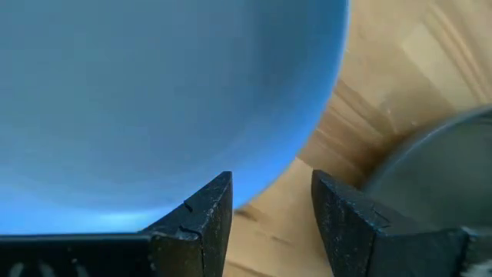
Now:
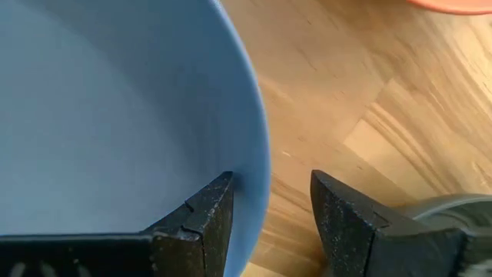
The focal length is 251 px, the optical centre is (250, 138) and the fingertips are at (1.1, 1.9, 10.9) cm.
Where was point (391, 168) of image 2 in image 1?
[442, 78]
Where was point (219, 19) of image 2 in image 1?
out of view
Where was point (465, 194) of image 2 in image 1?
out of view
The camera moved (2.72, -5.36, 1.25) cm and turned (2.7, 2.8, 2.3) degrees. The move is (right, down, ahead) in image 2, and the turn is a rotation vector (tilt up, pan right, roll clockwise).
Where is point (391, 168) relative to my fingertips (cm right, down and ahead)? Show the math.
Same point in image 1: (442, 78)
Lens distortion: small
Corrected for the turn = (442, 78) rotated by (-2.7, -2.8, -2.3) degrees = (419, 85)
Parallax in y = 85 - 168 = -83 px
Pixels from centre = 85 - 138 = -53 px
Depth = (focal length * move down - pixels from centre * move ahead) / parallax = (251 * (-5.36) - (-53) * 1.25) / (-83) = (-1345.36 - (-66.25)) / (-83) = -1279.11 / (-83) = 15.4 cm
Right of the camera = (x - centre x) * depth / focal length = (391 - 250) * 15.4 / 251 = 8.7 cm
Down from the camera = (y - centre y) * depth / focal length = (168 - 138) * 15.4 / 251 = 1.8 cm
Offset = (right, down, depth) - fingertips = (8.7, 1.8, 15.4) - (1.1, 1.9, 10.9) = (7.6, -0.1, 4.5) cm
Between the fingers? no
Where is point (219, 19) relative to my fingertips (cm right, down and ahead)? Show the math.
Same point in image 1: out of view, so can't triangulate
Estimated depth: about 9.9 cm
Right of the camera = (x - centre x) * depth / focal length = (219 - 250) * 9.9 / 251 = -1.2 cm
Down from the camera = (y - centre y) * depth / focal length = (19 - 138) * 9.9 / 251 = -4.7 cm
Offset = (right, down, depth) - fingertips = (-1.2, -4.7, 9.9) - (1.1, 1.9, 10.9) = (-2.3, -6.6, -1.0) cm
Between the fingers? no
